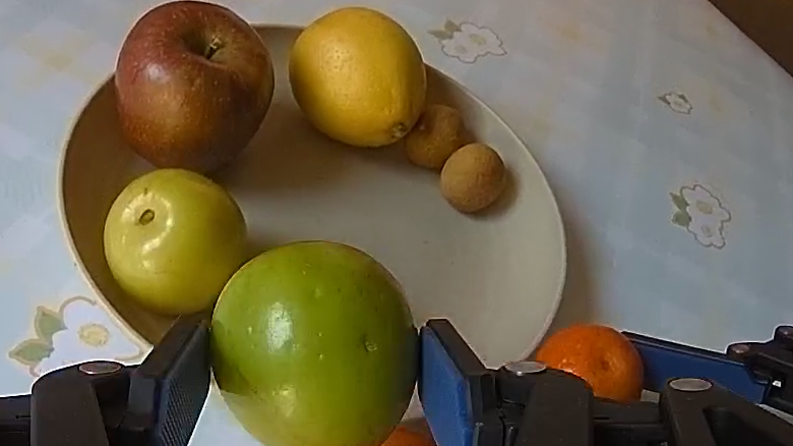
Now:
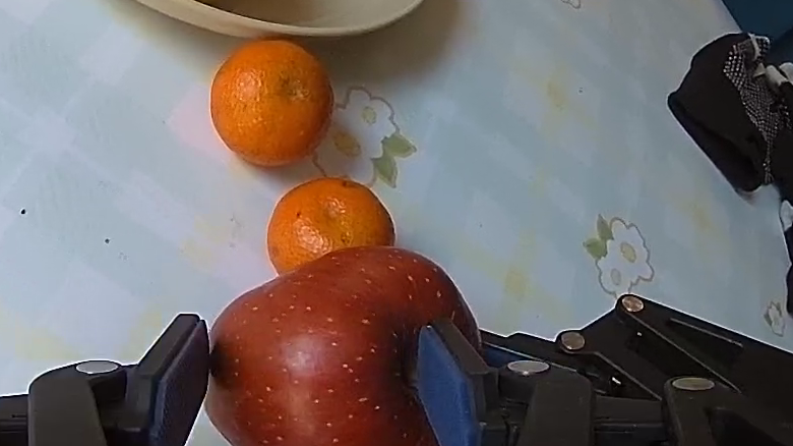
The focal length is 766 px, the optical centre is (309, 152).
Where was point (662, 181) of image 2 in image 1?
out of view
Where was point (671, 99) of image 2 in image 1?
out of view
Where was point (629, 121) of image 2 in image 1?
hidden
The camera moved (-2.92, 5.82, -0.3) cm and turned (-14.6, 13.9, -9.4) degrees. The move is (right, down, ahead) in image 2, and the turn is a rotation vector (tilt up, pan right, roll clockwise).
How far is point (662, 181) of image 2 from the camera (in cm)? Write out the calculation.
In image 1: out of view, so can't triangulate
Estimated depth ≈ 35.6 cm
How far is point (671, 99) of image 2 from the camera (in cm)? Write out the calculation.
In image 1: out of view, so can't triangulate
Estimated depth ≈ 39.3 cm
